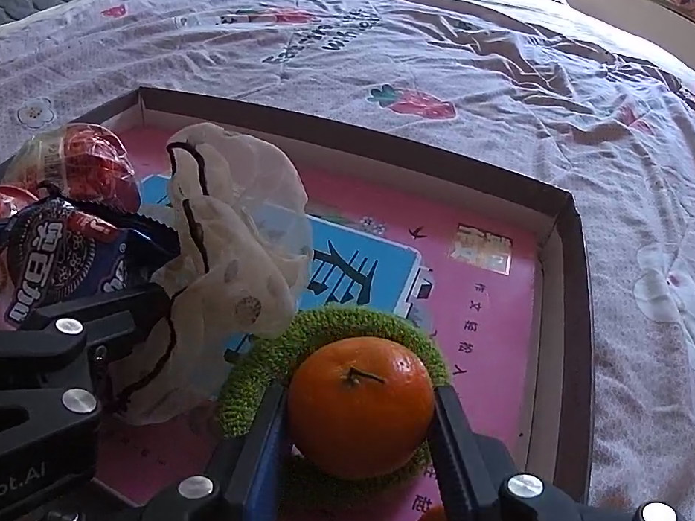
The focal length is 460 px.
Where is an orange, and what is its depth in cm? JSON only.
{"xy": [360, 398], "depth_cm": 10.1}
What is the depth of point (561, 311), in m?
0.191
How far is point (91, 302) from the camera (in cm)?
10.5
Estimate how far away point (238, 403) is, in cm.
13.0
